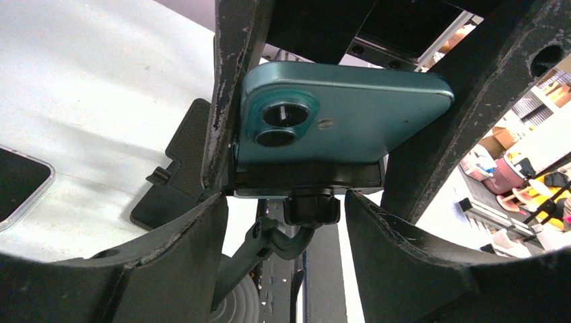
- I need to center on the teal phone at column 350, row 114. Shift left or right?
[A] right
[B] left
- A
